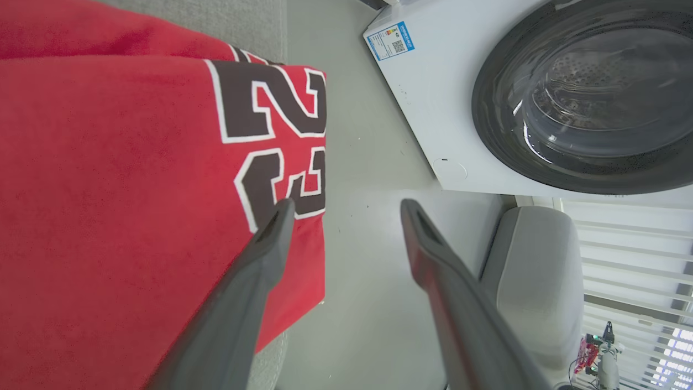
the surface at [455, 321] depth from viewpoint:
2.5 in
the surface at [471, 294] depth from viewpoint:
2.6 in
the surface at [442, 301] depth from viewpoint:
2.7 in
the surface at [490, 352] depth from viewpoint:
2.2 in
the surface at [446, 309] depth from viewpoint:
2.6 in
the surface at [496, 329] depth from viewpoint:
2.3 in
